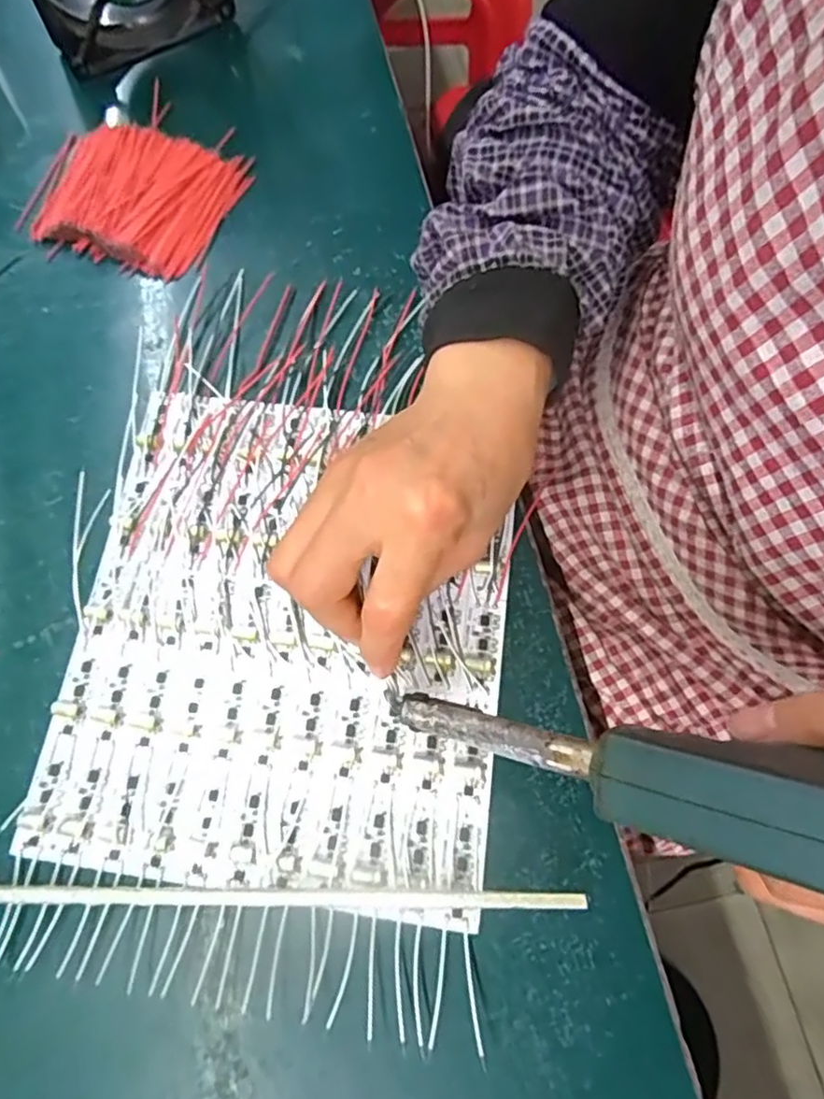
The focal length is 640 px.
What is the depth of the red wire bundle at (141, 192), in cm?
38.7
